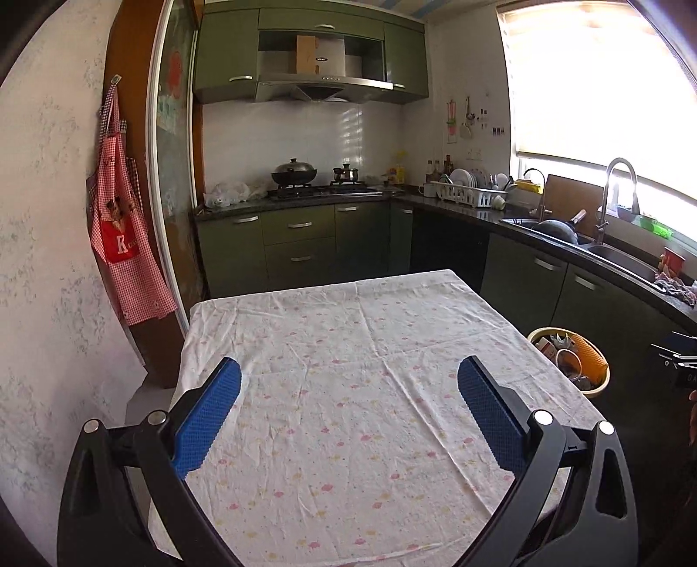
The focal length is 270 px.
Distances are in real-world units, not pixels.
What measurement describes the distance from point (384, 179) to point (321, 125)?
0.68 metres

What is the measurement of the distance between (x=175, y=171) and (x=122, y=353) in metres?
0.90

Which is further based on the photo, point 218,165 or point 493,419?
point 218,165

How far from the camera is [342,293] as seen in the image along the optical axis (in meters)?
0.56

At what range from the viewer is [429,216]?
54.66 inches

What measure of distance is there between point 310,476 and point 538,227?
1.21 meters

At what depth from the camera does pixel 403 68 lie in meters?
1.50

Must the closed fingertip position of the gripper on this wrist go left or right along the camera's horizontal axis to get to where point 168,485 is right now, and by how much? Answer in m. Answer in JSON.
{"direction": "left", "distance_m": 0.042}

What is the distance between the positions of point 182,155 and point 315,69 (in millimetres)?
1050

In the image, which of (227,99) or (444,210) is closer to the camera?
(444,210)

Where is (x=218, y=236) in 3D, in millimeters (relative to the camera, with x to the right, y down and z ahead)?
(-759, -304, 1443)

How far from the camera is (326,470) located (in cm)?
23.3

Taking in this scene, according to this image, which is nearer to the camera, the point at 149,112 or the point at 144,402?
the point at 149,112

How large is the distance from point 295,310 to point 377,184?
1725 millimetres

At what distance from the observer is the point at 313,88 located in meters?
1.48

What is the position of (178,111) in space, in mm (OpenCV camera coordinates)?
(-904, -945, 999)

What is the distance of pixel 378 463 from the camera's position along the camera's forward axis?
0.24m

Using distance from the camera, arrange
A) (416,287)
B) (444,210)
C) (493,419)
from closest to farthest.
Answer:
(493,419) < (416,287) < (444,210)

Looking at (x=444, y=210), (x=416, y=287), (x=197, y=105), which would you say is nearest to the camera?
(x=416, y=287)

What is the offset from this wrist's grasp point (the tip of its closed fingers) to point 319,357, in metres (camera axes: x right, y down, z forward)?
(-0.041, 0.073, 0.274)

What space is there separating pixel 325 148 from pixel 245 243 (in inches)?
41.09

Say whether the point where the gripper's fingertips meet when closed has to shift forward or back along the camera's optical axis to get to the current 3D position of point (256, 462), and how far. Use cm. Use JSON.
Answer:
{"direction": "forward", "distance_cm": 10.4}

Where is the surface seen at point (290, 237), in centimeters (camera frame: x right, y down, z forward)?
(-34.1, -31.0, 161.1)

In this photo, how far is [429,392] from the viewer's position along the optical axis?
330 millimetres

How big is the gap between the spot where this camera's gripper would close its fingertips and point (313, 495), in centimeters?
18.8

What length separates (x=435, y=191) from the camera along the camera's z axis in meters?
1.63

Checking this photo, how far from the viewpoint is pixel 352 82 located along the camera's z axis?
1382 mm
